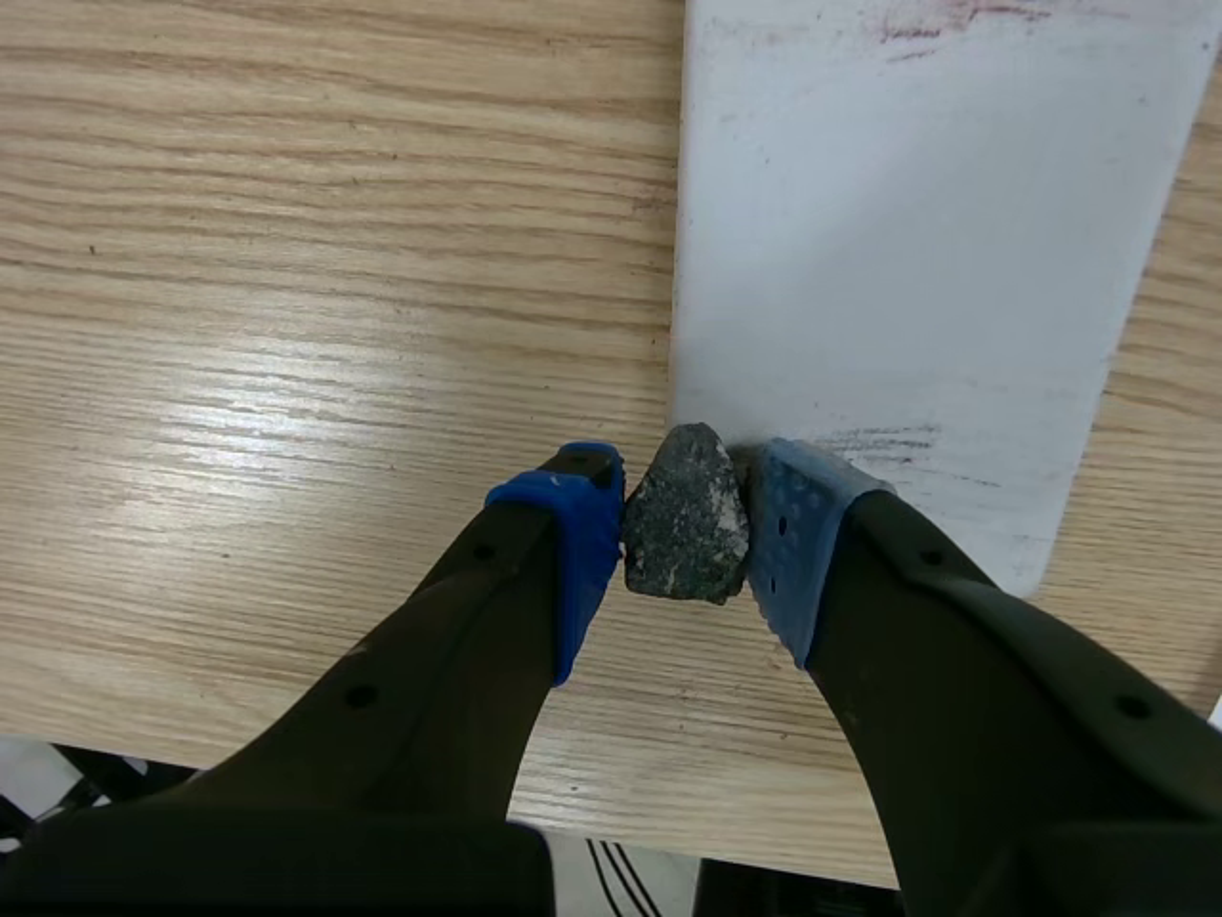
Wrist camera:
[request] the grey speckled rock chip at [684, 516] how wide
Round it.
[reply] Around 2 centimeters across.
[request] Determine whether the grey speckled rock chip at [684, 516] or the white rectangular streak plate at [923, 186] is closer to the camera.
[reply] It's the white rectangular streak plate.
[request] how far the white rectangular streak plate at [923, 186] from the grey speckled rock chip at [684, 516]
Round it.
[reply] ~6 centimeters
